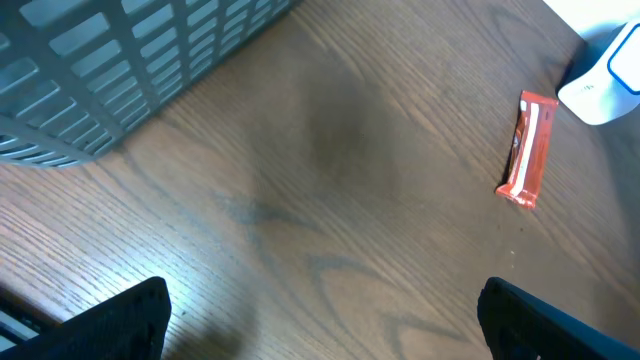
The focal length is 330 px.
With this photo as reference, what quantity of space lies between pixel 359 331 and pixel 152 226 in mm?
238

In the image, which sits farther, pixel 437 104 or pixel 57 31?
pixel 437 104

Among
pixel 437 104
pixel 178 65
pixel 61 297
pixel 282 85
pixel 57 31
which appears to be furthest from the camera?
pixel 437 104

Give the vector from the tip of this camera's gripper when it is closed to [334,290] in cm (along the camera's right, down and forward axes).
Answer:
(1.4, 8.5, 25.4)

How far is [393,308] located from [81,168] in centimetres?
34.9

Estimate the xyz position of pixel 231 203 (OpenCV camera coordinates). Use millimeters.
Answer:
(-93, 24, 334)

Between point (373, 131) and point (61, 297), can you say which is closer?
point (61, 297)

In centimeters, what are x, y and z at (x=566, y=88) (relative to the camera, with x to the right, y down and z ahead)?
(36.7, -13.8, 48.2)

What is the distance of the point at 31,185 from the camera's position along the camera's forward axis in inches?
11.32

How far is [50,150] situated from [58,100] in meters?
0.06

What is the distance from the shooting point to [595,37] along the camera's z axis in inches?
21.03

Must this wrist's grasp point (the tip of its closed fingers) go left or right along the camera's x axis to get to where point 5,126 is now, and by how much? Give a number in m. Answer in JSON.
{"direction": "left", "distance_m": 0.155}

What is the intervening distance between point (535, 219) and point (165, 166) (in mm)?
472

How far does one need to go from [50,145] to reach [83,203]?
113mm

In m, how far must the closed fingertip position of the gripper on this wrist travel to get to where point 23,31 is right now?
0.15

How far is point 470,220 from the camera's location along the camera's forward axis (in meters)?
0.41

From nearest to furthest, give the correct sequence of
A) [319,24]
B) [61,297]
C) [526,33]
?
1. [61,297]
2. [319,24]
3. [526,33]

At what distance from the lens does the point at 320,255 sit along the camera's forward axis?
1.153ft

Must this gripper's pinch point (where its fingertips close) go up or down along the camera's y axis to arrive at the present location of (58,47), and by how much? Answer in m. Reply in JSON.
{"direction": "up", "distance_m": 0.093}

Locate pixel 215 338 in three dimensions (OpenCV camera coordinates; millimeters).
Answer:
(-102, 151, 309)

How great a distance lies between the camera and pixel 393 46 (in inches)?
16.77

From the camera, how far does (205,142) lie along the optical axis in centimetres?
33.7

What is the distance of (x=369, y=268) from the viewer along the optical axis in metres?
0.36

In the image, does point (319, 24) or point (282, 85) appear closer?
point (282, 85)

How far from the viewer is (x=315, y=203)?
0.36 m

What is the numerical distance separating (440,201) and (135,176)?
0.34 m

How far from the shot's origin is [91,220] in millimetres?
296
